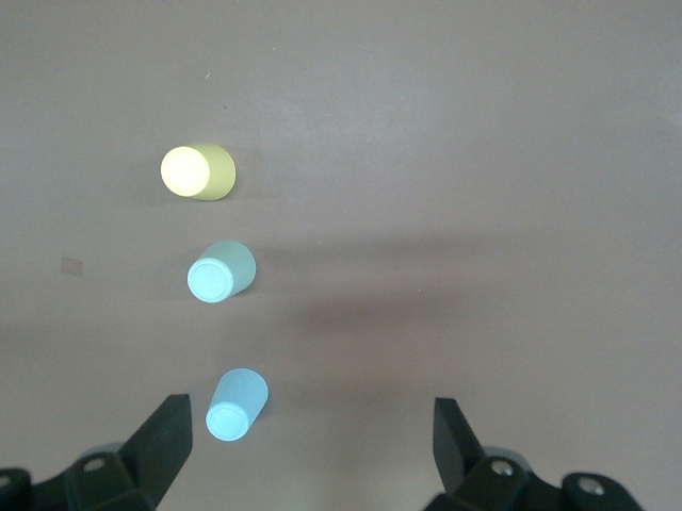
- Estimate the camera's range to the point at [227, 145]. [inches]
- The camera is 21.5 in from the point at [227, 145].
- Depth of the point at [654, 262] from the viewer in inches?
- It's roughly 22.3 in from the lens.
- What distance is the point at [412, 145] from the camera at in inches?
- Somewhere near 21.3 in.
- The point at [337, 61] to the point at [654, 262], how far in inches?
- 20.1 in
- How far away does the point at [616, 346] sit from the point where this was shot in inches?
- Roughly 23.3 in from the viewpoint.
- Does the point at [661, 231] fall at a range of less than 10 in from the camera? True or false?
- False.
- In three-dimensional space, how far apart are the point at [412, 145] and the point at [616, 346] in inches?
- roughly 16.3 in
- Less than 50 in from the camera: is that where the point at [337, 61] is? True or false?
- True.
